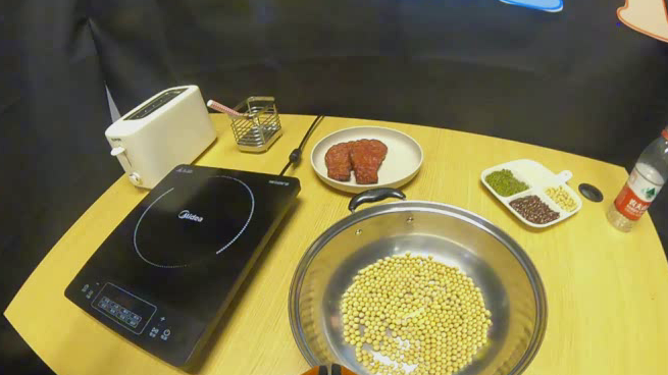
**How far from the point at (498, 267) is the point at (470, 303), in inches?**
2.3 inches

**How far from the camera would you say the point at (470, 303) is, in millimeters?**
344 millimeters

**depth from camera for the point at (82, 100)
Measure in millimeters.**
882 millimeters

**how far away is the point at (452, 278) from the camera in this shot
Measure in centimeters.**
37.4 centimeters

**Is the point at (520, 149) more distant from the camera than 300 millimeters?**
yes

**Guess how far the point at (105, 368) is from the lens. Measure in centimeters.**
30.0 centimeters

